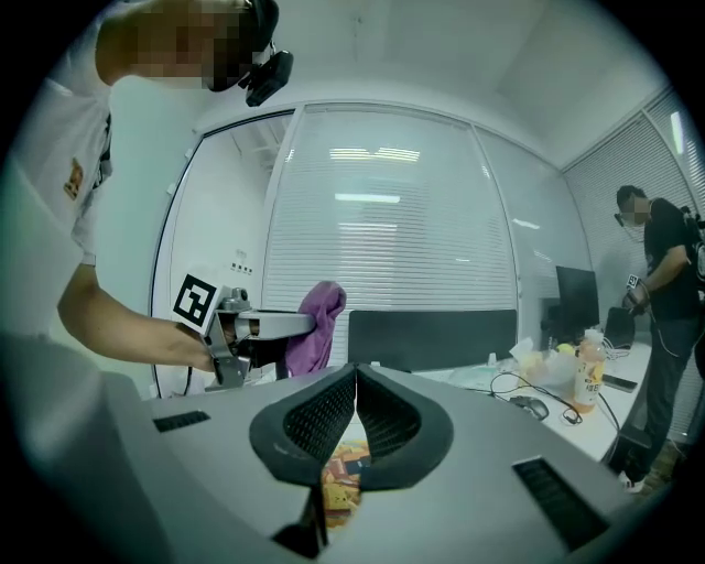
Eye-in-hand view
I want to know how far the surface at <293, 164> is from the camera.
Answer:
about 75cm
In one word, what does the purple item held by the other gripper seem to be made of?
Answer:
Fabric
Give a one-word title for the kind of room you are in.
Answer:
Office
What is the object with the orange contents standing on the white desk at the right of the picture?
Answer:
a drink bottle
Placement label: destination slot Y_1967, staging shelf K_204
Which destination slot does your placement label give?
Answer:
Y_1967
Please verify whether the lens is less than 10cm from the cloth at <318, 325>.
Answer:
no
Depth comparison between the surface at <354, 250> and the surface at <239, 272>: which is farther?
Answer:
the surface at <239, 272>
